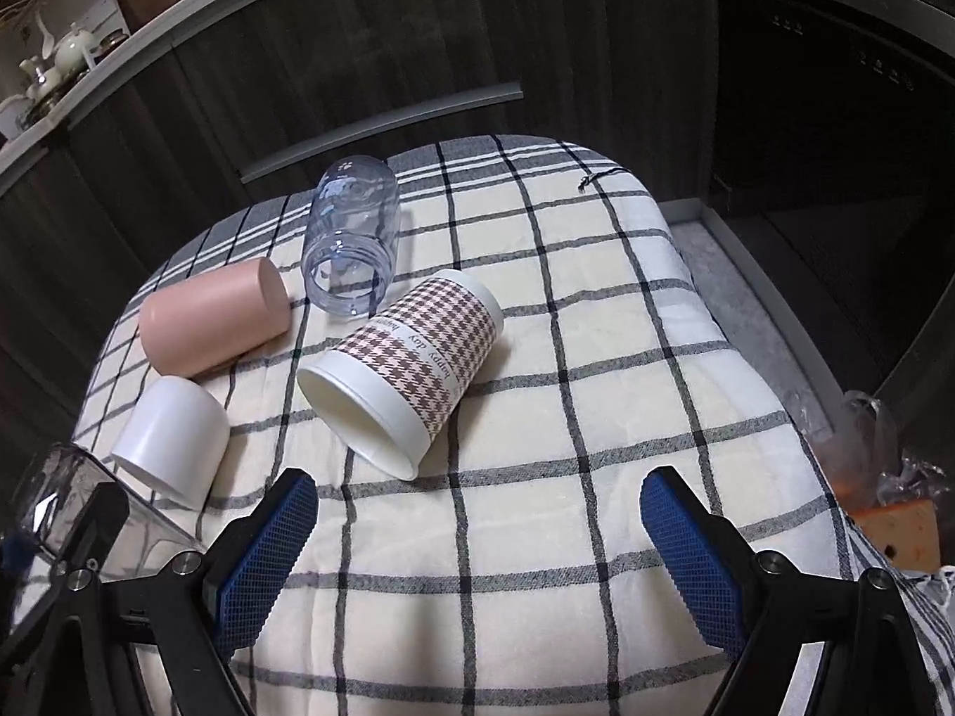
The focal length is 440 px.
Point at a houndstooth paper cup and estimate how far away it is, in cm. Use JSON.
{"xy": [402, 363], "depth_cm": 18.0}
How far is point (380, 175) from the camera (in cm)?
29.8
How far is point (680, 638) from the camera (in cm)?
13.4
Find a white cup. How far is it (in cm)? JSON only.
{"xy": [170, 433], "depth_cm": 19.2}
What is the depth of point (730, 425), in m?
0.188
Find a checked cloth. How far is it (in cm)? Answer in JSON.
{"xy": [543, 574], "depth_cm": 16.7}
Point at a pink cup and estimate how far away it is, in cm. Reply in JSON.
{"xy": [216, 321], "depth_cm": 25.5}
